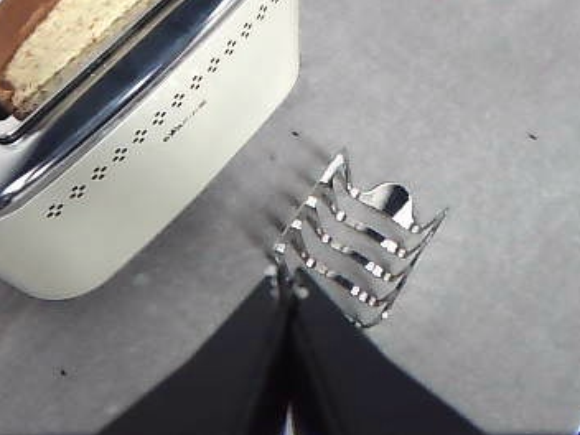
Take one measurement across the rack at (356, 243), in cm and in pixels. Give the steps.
Real span ≈ 8.4 cm
Edge pixels: (299, 209), (410, 273)
Apparent span = √((410 − 299)² + (273 − 209)²) = 128 px
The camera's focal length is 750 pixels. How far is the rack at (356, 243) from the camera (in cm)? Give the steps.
Depth = focal length × real span ÷ apparent span = 750 × 8.4 ÷ 128 = 49.2 cm
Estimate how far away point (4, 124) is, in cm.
33.7
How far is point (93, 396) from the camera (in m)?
0.465
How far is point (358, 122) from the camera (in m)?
0.534
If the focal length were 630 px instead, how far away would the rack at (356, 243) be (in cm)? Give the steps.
Depth = focal length × real span ÷ apparent span = 630 × 8.4 ÷ 128 = 41.3 cm
